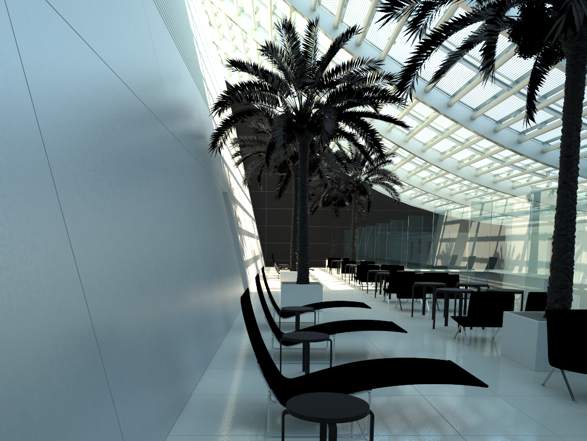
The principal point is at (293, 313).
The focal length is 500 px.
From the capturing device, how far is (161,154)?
20.9 feet

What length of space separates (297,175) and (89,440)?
16.1 meters

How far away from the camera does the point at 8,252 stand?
2286 mm

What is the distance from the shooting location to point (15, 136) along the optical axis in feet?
8.47

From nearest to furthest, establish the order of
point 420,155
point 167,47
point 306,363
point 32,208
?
1. point 32,208
2. point 306,363
3. point 167,47
4. point 420,155

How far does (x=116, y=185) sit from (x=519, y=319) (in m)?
5.43

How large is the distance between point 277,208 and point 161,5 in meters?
27.0

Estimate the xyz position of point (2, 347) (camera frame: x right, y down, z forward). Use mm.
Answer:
(-1213, 139, 2080)

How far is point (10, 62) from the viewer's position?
2707 millimetres

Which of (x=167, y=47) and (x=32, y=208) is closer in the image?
(x=32, y=208)

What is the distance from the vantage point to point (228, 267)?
11.4 meters

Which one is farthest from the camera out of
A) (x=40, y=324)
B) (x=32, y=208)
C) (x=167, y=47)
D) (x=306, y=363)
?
(x=167, y=47)

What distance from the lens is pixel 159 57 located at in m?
7.90

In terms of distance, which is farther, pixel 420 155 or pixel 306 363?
pixel 420 155

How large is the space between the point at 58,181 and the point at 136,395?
4.98 ft

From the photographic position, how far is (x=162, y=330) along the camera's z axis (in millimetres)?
4638

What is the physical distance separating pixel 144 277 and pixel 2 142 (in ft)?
6.73

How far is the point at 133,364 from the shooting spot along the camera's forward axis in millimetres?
3644

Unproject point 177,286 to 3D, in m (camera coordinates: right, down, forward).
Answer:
(-1.32, -0.31, 5.70)

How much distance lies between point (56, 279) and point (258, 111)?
1011 cm

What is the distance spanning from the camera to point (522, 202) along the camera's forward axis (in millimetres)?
10319

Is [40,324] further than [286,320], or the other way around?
[286,320]

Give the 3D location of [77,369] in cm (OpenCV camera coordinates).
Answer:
(-118, 30, 272)
